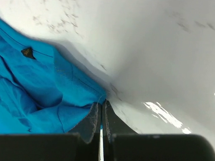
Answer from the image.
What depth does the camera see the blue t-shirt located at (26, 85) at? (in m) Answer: About 0.211 metres from the camera.
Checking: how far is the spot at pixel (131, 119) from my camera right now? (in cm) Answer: About 15.2 centimetres.
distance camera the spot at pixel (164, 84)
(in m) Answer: It's about 0.115 metres away.
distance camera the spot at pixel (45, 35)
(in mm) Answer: Looks like 161 millimetres.
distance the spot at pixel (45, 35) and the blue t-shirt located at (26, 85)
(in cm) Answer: ~8.5 centimetres
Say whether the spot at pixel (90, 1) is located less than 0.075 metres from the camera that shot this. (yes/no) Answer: no
